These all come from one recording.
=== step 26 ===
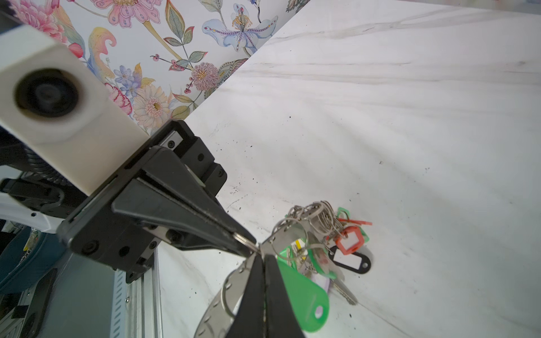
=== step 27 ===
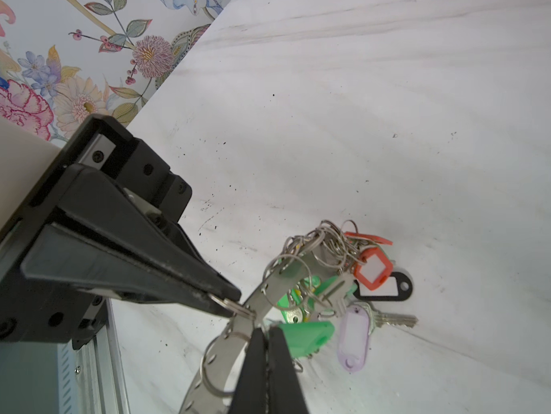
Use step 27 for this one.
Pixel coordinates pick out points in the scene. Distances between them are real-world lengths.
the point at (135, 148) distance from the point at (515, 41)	13.4 inches
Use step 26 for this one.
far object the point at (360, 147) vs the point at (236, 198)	the point at (236, 198)
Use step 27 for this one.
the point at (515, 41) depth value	9.9 inches
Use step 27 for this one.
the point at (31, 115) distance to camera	20.9 inches
